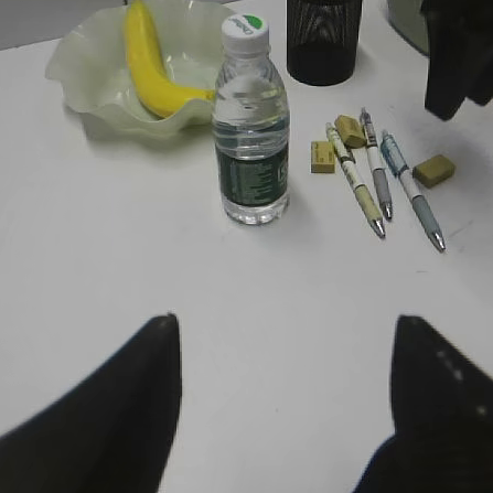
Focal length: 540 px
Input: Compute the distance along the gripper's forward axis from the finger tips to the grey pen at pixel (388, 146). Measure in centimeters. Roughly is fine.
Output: Still 40 centimeters.
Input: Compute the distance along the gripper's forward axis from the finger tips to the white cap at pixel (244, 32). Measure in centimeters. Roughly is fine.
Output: Still 26 centimeters.
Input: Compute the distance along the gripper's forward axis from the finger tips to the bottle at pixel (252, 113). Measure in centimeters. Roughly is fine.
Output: Still 27 centimeters.
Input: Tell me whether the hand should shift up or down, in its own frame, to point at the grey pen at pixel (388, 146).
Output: Move down.
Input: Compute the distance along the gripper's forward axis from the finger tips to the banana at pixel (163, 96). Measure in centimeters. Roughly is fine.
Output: Still 43 centimeters.
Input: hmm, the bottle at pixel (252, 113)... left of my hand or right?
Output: Left!
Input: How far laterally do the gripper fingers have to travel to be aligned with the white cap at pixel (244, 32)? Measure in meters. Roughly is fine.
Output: Approximately 0.02 meters to the left.
